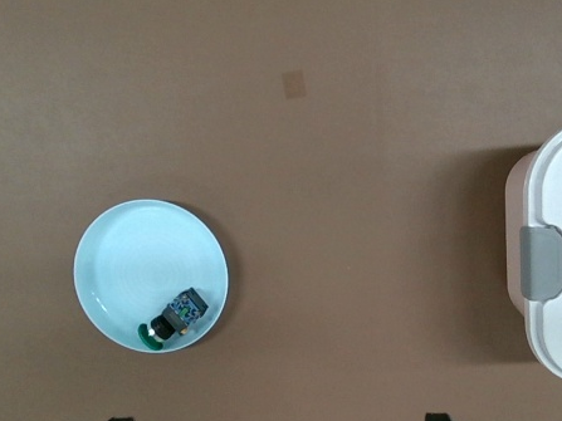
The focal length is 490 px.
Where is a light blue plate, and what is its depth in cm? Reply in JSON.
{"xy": [147, 249], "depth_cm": 58.0}
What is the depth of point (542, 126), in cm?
54.4
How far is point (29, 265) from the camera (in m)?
0.594
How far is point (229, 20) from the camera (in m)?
0.541
